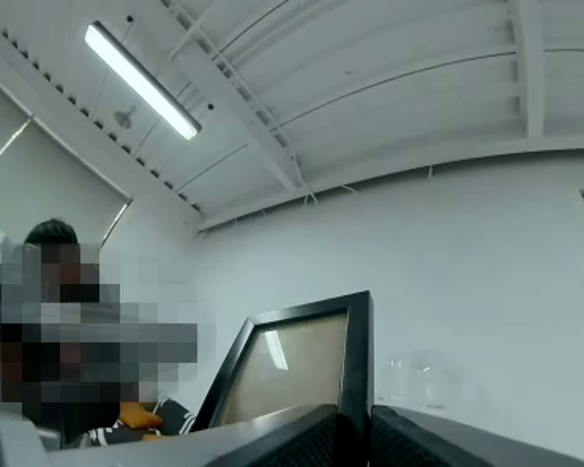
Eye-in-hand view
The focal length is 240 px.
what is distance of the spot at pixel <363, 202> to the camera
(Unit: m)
1.86 m
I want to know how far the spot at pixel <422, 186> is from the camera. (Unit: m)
1.58 m
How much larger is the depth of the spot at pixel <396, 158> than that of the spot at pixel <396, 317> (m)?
0.57 m
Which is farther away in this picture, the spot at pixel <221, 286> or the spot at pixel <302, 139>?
The spot at pixel <221, 286>
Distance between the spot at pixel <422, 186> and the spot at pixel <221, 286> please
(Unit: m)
2.08 m
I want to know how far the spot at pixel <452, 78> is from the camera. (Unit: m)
1.19 m
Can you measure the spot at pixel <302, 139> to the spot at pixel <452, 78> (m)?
1.22 m
